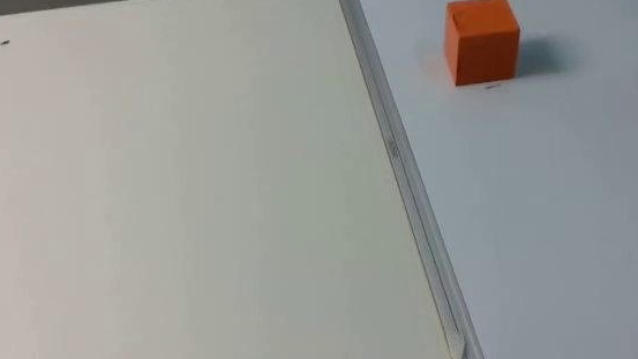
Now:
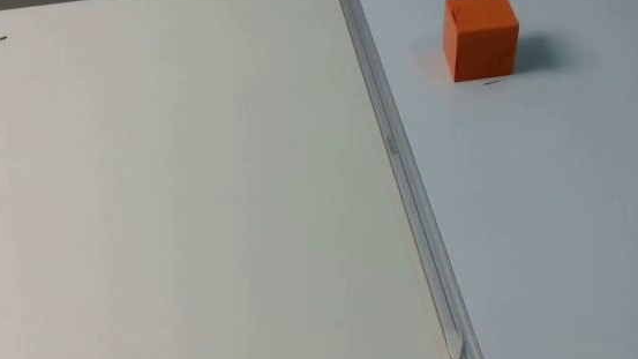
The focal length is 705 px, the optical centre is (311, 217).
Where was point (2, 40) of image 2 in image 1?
[5, 44]
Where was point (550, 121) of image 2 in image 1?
[552, 125]
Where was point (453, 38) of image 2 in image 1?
[455, 43]
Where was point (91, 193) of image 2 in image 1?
[93, 195]
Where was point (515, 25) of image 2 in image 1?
[516, 30]
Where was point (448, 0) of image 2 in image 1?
[449, 5]
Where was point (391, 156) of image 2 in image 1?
[393, 159]
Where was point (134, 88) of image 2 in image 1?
[136, 91]
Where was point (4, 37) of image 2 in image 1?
[6, 41]
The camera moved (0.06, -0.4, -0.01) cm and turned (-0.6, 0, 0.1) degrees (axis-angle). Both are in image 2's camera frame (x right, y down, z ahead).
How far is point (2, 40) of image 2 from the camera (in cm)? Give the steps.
In image 1: (5, 44)
Lens distortion: small
Corrected for the turn = (5, 44) rotated by (0.6, 0, -0.1) degrees = (4, 37)
Shift in y = 37 - 40 = -3 px, too small to triangulate
Depth ~ 70.8 cm
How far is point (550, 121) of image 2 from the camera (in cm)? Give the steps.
In image 1: (552, 125)
Lens distortion: small
Corrected for the turn = (552, 125) rotated by (0.6, 0, -0.1) degrees = (552, 117)
Shift in y = 117 - 121 = -4 px, too small to triangulate
Depth ~ 56.5 cm
